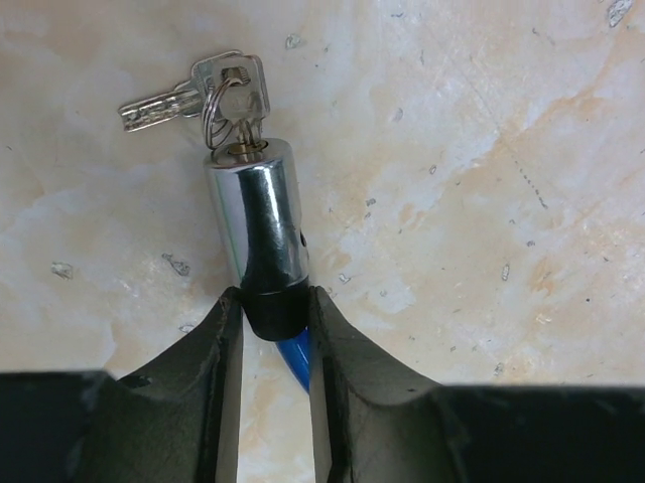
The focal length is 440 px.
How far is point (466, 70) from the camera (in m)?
0.130
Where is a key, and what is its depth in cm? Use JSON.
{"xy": [151, 111], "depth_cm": 12.9}
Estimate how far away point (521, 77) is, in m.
0.132
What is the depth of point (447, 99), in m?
0.133
